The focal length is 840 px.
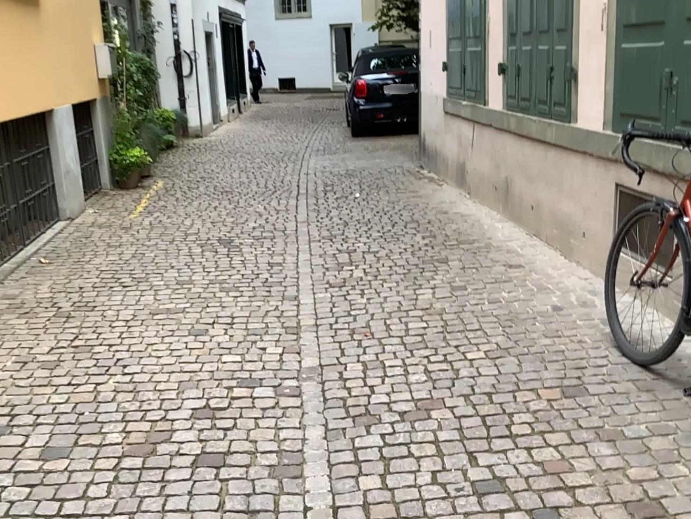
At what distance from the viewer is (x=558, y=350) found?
13.3 ft

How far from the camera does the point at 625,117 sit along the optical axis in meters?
4.54

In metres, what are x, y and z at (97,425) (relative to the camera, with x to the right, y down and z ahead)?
(-1.02, 0.68, 3.40)

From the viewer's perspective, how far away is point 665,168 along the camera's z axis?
164 inches

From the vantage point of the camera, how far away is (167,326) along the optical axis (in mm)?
4615

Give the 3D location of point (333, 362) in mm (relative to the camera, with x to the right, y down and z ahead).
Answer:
(-58, 501, 4063)

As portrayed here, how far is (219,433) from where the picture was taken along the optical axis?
3.33m

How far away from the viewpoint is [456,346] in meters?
4.19

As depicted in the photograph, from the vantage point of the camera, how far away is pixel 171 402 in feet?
11.9

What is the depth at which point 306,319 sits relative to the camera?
4.71 meters

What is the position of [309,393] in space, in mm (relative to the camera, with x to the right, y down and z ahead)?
(-158, 597, 3706)

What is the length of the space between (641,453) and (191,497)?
1.61m

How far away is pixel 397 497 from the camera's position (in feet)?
9.27

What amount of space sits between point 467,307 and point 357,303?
647 millimetres
